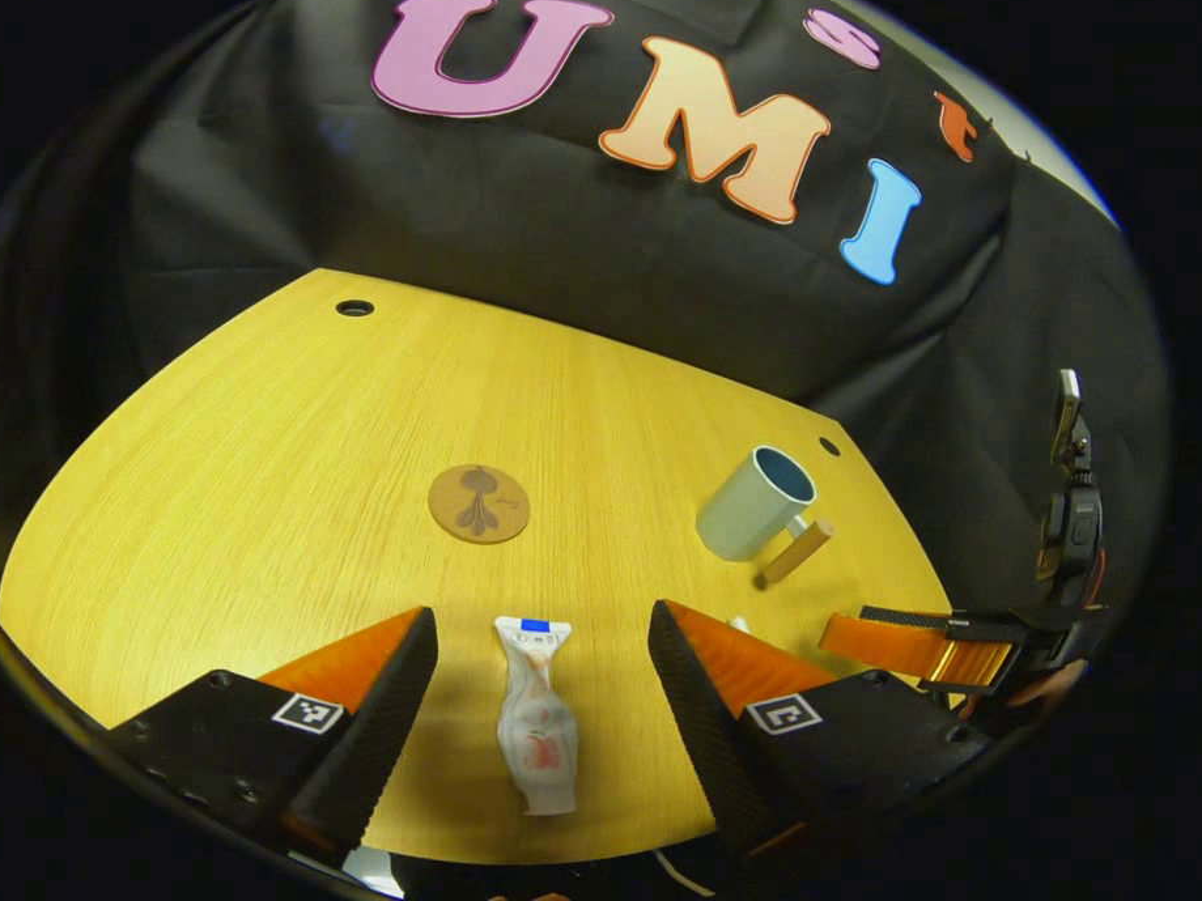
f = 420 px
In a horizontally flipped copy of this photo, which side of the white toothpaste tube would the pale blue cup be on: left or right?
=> left
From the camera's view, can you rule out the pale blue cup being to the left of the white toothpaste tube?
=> yes
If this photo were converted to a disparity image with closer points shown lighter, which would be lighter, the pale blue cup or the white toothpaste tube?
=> the white toothpaste tube
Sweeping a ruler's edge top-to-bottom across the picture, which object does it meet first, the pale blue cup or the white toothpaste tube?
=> the pale blue cup
